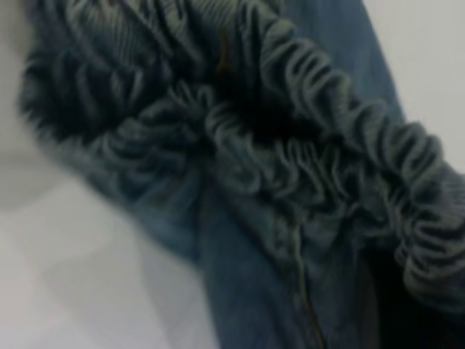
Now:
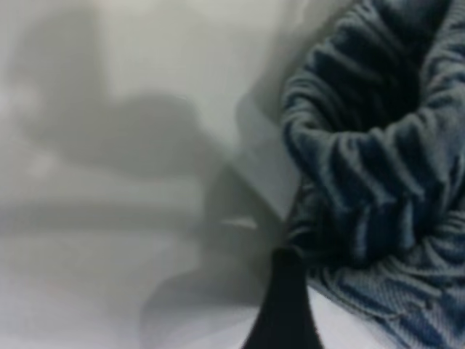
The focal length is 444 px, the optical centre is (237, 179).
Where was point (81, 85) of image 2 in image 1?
out of view
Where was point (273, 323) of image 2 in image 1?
on the gripper
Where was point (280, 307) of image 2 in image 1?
on the gripper
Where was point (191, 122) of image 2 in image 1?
out of view
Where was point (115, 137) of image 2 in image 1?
out of view
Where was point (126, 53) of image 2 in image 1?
out of view
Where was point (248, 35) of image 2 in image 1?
out of view
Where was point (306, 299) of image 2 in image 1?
on the gripper
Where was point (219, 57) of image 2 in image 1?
out of view
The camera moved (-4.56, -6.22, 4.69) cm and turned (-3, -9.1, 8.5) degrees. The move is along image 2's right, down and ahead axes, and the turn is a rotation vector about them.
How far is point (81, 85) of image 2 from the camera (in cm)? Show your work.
Same point in image 1: out of view, so can't triangulate
Estimated depth: about 10.3 cm
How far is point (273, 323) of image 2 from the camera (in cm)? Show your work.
Same point in image 1: it moves with the camera, so can't triangulate
Estimated depth: about 9.0 cm
